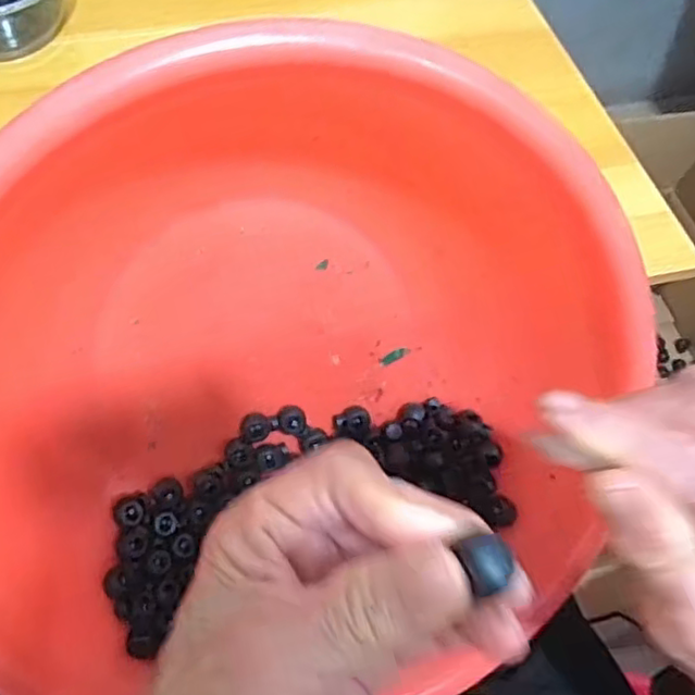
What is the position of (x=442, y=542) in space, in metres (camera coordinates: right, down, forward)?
(0.023, 0.049, 0.183)

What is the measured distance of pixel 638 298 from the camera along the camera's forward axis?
13.36 inches

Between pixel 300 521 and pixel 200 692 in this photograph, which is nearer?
pixel 200 692

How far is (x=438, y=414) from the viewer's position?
42.8cm

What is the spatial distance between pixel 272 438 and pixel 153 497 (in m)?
0.080

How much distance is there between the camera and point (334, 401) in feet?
1.415

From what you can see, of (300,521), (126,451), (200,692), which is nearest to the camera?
(200,692)

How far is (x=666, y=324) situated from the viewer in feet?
3.539

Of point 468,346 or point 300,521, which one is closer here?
point 300,521

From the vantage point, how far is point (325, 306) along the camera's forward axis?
407mm

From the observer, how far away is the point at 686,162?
37.37 inches

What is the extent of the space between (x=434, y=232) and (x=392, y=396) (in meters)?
0.112

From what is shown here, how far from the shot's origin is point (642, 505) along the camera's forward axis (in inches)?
8.31

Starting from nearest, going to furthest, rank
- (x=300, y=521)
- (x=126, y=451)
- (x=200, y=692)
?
(x=200, y=692) < (x=300, y=521) < (x=126, y=451)

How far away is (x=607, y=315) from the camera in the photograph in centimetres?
35.4

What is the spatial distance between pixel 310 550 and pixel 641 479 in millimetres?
99

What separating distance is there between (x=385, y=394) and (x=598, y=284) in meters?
0.150

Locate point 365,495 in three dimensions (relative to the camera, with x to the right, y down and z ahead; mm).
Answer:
(4, 41, 197)

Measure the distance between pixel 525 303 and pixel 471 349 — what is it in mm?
49

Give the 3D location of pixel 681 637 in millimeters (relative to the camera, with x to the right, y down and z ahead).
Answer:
(99, 86, 224)

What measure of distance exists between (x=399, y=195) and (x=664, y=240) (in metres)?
0.238

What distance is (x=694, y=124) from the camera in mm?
916
